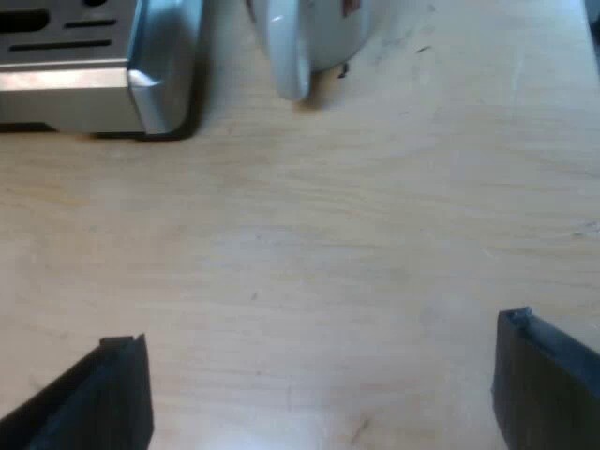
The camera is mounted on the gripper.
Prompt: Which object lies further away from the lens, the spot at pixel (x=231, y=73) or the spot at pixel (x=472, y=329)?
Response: The spot at pixel (x=231, y=73) is the farther one.

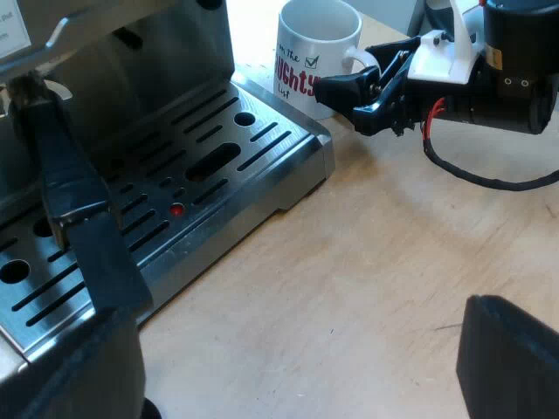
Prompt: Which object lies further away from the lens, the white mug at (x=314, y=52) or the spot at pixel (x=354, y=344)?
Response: The white mug at (x=314, y=52) is the farther one.

